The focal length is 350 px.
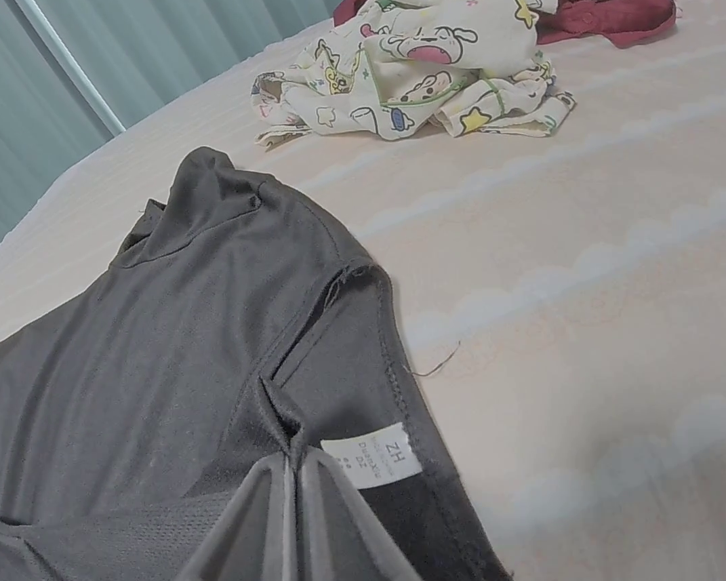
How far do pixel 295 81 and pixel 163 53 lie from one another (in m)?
1.31

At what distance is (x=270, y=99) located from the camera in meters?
0.34

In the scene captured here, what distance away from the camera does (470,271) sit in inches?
6.42

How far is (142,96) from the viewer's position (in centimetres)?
122.1

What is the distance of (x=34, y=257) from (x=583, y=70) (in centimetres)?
81.9

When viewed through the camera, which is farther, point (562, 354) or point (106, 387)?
point (106, 387)

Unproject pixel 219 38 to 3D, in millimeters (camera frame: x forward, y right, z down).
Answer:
(1142, -539, -1029)

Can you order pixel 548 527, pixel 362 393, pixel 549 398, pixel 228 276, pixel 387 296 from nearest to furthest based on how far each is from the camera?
pixel 548 527 → pixel 549 398 → pixel 362 393 → pixel 387 296 → pixel 228 276

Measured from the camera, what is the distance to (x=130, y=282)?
0.795ft

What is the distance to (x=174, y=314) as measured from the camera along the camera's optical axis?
0.660 feet

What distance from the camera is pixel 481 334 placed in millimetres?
143

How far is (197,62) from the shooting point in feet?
3.89

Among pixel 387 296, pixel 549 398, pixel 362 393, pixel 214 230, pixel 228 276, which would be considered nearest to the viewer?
pixel 549 398

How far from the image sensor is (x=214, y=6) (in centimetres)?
104.7

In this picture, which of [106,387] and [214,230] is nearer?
[106,387]

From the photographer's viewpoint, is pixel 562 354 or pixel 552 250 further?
pixel 552 250

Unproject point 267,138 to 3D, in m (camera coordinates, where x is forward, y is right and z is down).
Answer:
(0.324, -0.091, -0.152)

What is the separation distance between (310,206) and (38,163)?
2038 millimetres

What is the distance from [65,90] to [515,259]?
188.9cm

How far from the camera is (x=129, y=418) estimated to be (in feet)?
0.52

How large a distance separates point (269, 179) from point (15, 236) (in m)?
1.10

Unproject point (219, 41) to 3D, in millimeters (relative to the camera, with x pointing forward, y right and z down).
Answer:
(1151, -542, -1022)

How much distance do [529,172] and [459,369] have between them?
0.412 ft
